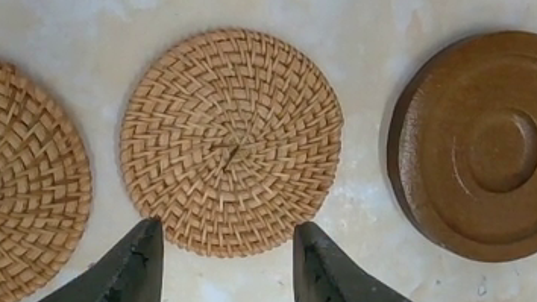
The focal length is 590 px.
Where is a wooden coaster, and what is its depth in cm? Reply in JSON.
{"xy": [498, 134], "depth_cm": 27.9}
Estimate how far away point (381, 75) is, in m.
0.27
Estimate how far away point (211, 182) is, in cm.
25.9
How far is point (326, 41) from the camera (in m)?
0.26
